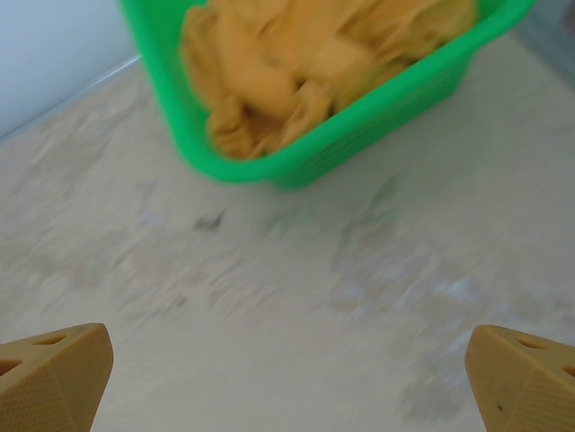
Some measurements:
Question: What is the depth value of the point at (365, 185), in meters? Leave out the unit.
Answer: 0.296

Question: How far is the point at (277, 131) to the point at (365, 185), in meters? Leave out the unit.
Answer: 0.088

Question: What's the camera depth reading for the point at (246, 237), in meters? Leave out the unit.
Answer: 0.314

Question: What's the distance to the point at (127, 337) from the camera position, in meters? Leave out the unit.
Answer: 0.314

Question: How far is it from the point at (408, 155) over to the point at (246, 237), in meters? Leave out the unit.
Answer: 0.154

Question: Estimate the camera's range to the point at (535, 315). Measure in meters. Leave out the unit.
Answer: 0.225

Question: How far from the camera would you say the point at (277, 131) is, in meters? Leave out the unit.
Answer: 0.306

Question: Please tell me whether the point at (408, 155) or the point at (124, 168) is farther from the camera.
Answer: point at (124, 168)

